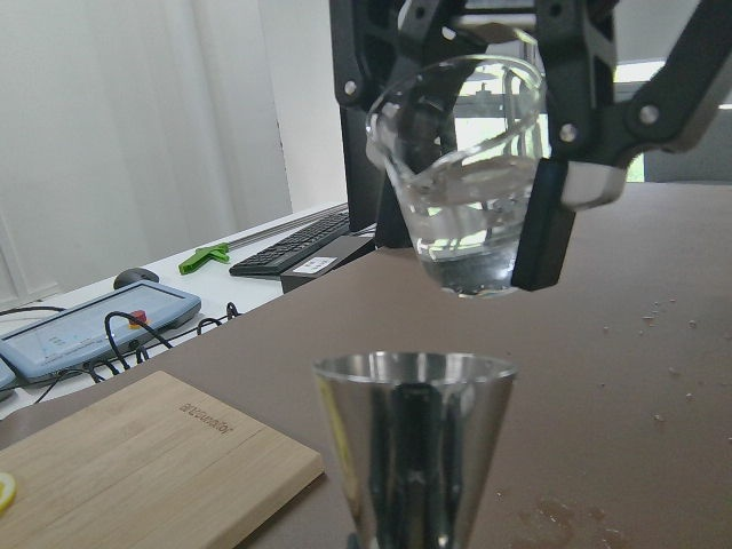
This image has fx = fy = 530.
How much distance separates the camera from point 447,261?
Approximately 169 mm.
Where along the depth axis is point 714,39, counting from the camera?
Approximately 124 mm.
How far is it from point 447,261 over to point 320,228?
Approximately 1196 mm.
